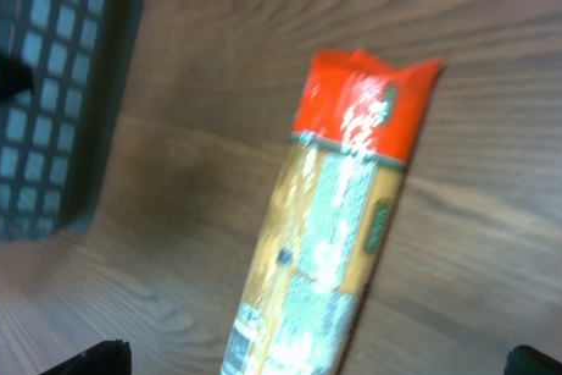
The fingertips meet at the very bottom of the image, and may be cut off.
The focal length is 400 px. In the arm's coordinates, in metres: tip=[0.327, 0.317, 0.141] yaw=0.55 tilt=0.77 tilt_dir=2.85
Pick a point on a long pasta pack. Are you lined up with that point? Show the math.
Long pasta pack: pixel (365, 98)
Spot straight below the gripper: (464, 308)
Offset right in the image ≈ -0.044 m
Offset up in the image ≈ 0.120 m
Image right, in the arm's axes = (cos(yaw), sin(yaw)) = (cos(0.55), sin(0.55)) = (0.853, 0.523)
Image up, in the arm's axes = (-sin(yaw), cos(yaw)) = (-0.523, 0.853)
Move = offset right · image right + offset up · image up = -0.044 · (0.853, 0.523) + 0.120 · (-0.523, 0.853) = (-0.100, 0.079) m
New position = tip + move = (0.327, 0.317) + (-0.100, 0.079) = (0.227, 0.396) m
Distance to move = √((-0.100)² + 0.079²) = 0.127 m
Lined up (within 0.02 m)? 0.127 ≥ 0.02, so no
